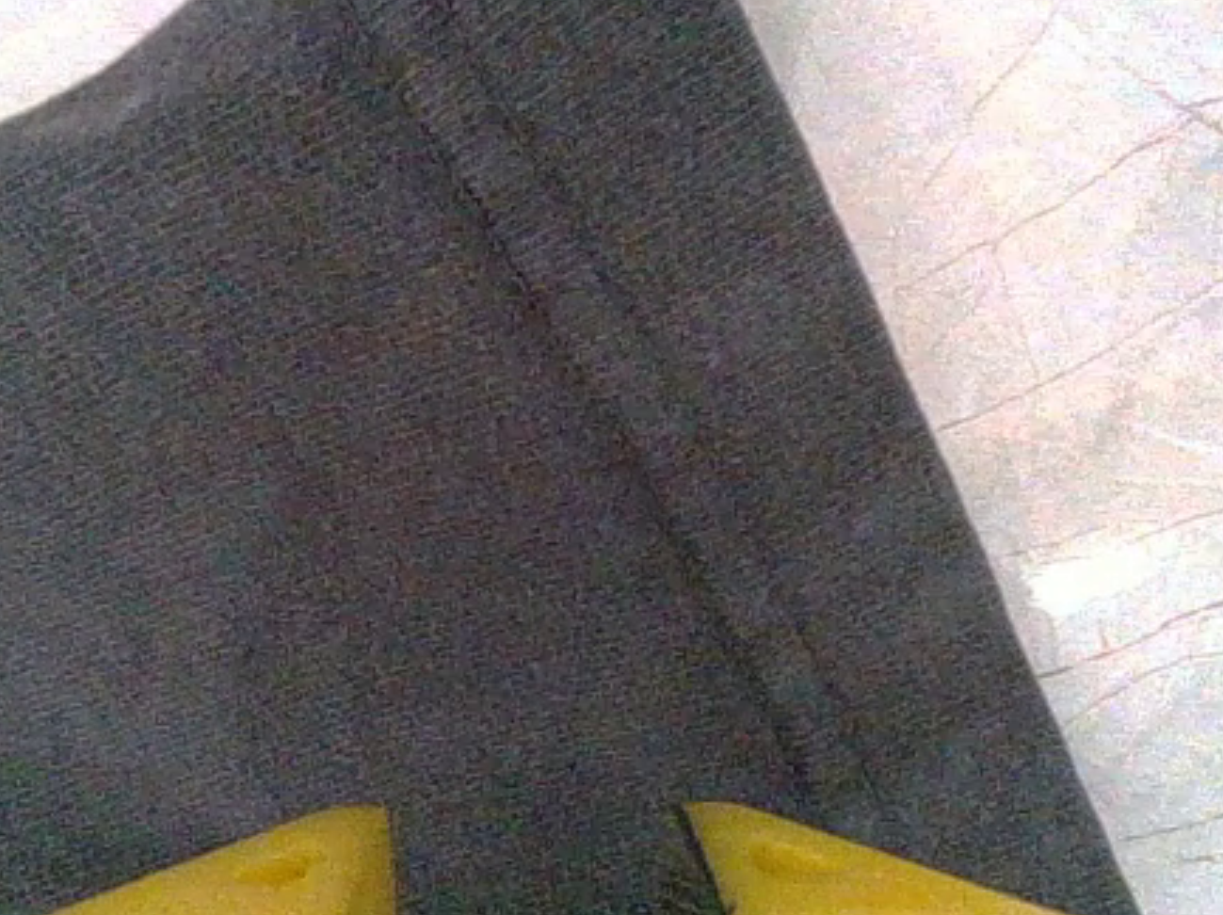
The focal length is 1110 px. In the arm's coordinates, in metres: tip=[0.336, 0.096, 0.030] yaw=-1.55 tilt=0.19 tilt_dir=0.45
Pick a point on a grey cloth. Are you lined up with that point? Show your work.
Grey cloth: at (382, 399)
Spot straight below the gripper: (537, 770)
Offset right in the picture ~ -0.013 m
Offset up in the picture ~ 0.037 m
Picture right, in the arm's axes = (cos(yaw), sin(yaw)) = (cos(-1.55), sin(-1.55)) = (0.021, -1.000)
Picture up, in the arm's axes = (-sin(yaw), cos(yaw)) = (1.000, 0.021)
Move = offset right * picture right + offset up * picture up = -0.013 * (0.021, -1.000) + 0.037 * (1.000, 0.021) = (0.037, 0.014) m
Goal = tip + move = (0.336, 0.096) + (0.037, 0.014) = (0.373, 0.110) m
Distance to move = sqrt(0.037**2 + 0.014**2) = 0.040 m
Lined up (within 0.02 m)? 0.040 >= 0.02, so no
